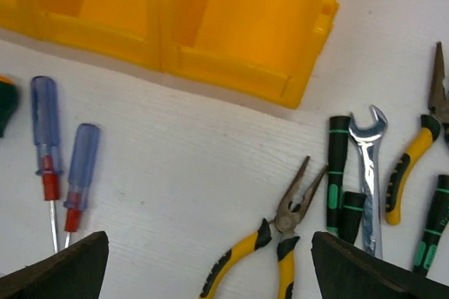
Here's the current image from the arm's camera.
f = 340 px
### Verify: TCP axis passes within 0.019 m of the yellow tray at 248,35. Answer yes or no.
no

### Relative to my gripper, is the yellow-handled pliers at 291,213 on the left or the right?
right

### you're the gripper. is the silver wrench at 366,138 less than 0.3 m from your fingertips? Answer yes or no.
yes

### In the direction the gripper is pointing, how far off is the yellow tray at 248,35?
approx. 0.225 m

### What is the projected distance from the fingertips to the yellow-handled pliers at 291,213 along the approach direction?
approx. 0.097 m

